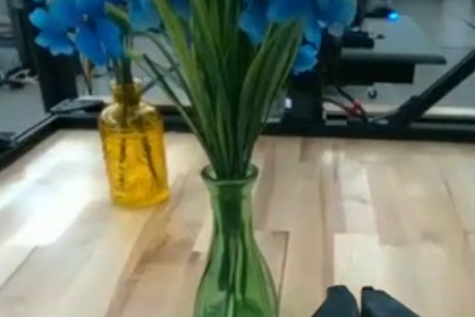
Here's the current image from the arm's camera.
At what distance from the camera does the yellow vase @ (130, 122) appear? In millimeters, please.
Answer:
Approx. 520 mm.
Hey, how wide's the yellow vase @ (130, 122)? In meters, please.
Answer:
Approx. 0.060 m.
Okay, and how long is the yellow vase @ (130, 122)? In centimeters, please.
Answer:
Approx. 12.5 cm.
